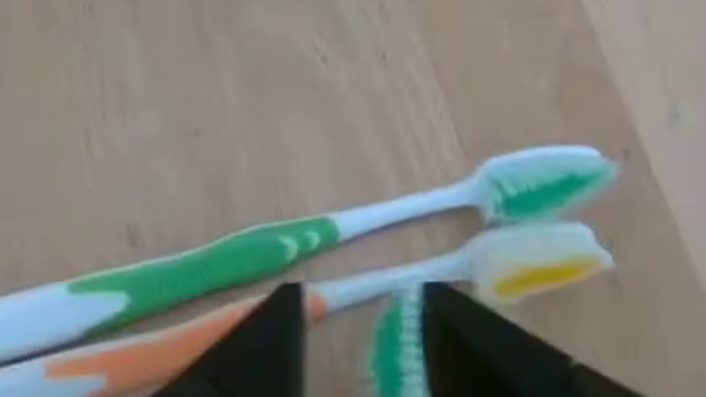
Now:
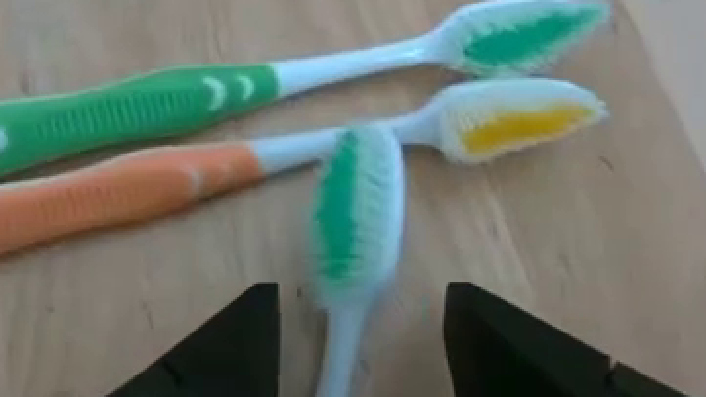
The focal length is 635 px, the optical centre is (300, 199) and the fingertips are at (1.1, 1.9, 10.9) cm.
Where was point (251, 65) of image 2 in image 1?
[316, 217]
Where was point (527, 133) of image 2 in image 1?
[546, 281]
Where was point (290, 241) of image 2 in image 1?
[352, 364]
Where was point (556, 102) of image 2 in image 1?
[570, 258]
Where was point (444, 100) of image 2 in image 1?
[478, 246]
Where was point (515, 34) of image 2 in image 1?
[537, 192]
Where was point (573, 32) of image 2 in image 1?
[589, 187]
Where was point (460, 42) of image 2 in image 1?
[491, 198]
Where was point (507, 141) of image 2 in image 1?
[530, 287]
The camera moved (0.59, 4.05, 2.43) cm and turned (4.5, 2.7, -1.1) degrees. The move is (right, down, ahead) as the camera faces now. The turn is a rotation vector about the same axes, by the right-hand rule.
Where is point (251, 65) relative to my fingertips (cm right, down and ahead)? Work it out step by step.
Same point in image 1: (316, 217)
Lens distortion: small
With the camera's turn undone = (316, 217) rotated by (-4.5, -2.7, 1.1) degrees = (285, 267)
Disparity in y = 267 − 65 = 202 px
Pixels from centre = 267 − 199 = 68 px
Depth = (focal length × move down − pixels from centre × move ahead) / disparity = (635 × 4.05 − 68 × 2.43) / 202 = (2571.75 − 165.24) / 202 = 2406.51 / 202 = 11.9 cm
Right of the camera = (x − centre x) × depth / focal length = (251 − 300) × 11.9 / 635 = -0.9 cm
Down from the camera = (y − centre y) × depth / focal length = (65 − 199) × 11.9 / 635 = -2.5 cm
Offset = (right, down, depth) − fingertips = (-0.9, -2.5, 11.9) − (1.1, 1.9, 10.9) = (-2.0, -4.4, 1.0) cm
Between the fingers? no
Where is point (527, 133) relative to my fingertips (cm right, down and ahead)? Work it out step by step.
Same point in image 1: (546, 281)
Lens distortion: small
With the camera's turn undone = (546, 281) rotated by (-4.5, -2.7, 1.1) degrees = (513, 335)
Disparity in y = 335 − 133 = 202 px
Pixels from centre = 335 − 199 = 136 px
Depth = (focal length × move down − pixels from centre × move ahead) / disparity = (635 × 4.05 − 136 × 2.43) / 202 = (2571.75 − 330.48) / 202 = 2241.27 / 202 = 11.1 cm
Right of the camera = (x − centre x) × depth / focal length = (527 − 300) × 11.1 / 635 = 4.0 cm
Down from the camera = (y − centre y) × depth / focal length = (133 − 199) × 11.1 / 635 = -1.2 cm
Offset = (right, down, depth) − fingertips = (4.0, -1.2, 11.1) − (1.1, 1.9, 10.9) = (2.9, -3.1, 0.2) cm
Between the fingers? no
